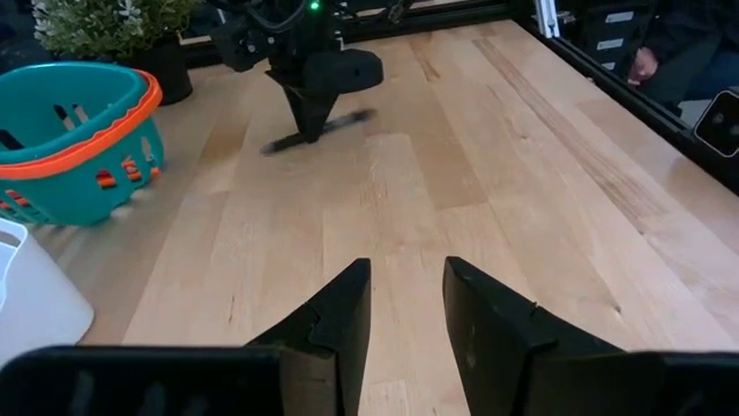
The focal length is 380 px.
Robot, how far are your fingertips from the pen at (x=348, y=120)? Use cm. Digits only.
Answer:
36.0
